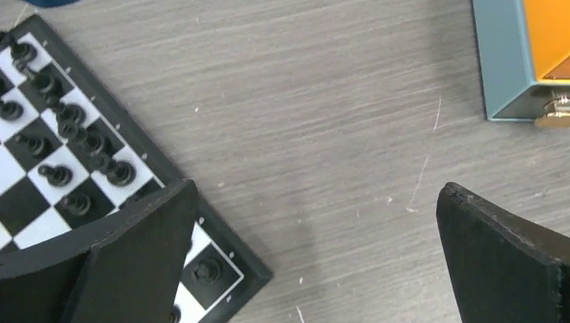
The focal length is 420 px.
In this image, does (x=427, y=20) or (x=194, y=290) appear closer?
(x=194, y=290)

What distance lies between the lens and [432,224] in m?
0.30

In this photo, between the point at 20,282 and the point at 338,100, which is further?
the point at 338,100

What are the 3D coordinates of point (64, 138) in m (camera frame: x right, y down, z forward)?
(-0.159, -0.017, 0.316)

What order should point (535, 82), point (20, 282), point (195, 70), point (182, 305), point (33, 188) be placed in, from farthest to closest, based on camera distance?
point (195, 70) > point (33, 188) > point (182, 305) > point (535, 82) > point (20, 282)

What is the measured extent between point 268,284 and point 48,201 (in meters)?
0.16

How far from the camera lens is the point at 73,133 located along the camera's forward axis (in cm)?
31.4

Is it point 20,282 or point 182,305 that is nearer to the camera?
point 20,282

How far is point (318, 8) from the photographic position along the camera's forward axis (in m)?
0.35

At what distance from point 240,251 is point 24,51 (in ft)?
0.73

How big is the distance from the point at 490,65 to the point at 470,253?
242 millimetres

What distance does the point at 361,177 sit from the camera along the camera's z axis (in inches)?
12.40

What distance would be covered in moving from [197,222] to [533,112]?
0.850 feet

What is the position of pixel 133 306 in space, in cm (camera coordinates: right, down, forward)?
(-3.7, 3.5, 10.6)

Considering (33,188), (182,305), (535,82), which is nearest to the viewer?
(535,82)

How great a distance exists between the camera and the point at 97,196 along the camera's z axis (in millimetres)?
304

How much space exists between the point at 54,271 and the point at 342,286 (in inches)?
9.64

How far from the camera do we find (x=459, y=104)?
32.4cm

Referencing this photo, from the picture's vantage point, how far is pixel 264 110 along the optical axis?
13.05 inches

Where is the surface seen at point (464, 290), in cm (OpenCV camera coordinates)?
(5.3, 3.8, 11.9)

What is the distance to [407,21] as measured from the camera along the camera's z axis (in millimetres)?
345

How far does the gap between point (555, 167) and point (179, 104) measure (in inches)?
11.81

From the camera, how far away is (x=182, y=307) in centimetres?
28.4
